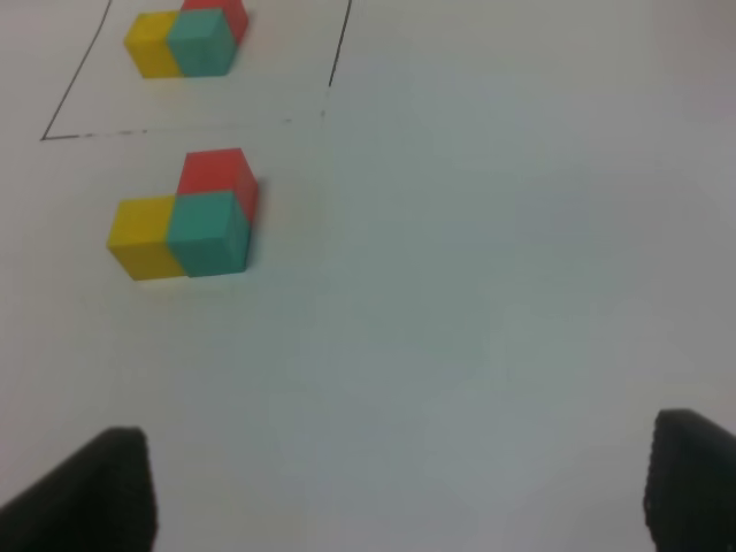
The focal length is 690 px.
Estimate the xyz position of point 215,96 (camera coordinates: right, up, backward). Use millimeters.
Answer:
(-129, 159, -603)

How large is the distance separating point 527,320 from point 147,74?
417 mm

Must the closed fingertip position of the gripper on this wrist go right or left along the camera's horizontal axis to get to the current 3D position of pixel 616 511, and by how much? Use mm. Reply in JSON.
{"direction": "right", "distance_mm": 117}

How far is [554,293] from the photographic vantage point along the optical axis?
41.7 centimetres

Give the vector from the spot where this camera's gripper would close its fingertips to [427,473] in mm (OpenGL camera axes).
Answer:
(28, -71, -246)

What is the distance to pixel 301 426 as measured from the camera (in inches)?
15.57

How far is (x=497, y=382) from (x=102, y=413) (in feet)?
0.781

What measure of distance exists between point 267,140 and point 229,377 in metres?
0.214

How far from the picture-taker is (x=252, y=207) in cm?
50.0

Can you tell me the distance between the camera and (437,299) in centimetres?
43.1

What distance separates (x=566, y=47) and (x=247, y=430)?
1.263ft

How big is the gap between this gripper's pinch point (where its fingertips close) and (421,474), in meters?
0.258

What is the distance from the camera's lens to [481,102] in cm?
53.4

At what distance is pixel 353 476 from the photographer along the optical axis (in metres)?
0.372

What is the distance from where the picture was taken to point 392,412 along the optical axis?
390 mm

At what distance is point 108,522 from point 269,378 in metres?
0.319

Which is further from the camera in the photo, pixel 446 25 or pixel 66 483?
pixel 446 25

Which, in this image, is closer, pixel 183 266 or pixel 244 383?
pixel 244 383

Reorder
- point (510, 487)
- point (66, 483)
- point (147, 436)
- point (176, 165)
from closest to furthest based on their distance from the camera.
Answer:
point (66, 483)
point (510, 487)
point (147, 436)
point (176, 165)

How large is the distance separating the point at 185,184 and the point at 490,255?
0.211 meters

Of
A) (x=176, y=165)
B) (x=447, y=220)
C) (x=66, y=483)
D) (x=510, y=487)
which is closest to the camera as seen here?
(x=66, y=483)

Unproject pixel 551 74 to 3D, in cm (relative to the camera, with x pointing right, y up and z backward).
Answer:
(14.3, 15.9, -53.8)

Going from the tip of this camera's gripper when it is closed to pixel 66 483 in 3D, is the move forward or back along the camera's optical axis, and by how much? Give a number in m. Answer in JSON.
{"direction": "back", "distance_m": 0.024}

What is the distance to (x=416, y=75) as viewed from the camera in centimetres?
56.9

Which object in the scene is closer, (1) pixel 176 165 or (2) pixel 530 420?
(2) pixel 530 420

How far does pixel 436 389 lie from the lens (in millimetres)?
394

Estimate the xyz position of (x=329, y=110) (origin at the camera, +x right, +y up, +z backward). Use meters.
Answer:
(-0.029, 0.137, -0.562)
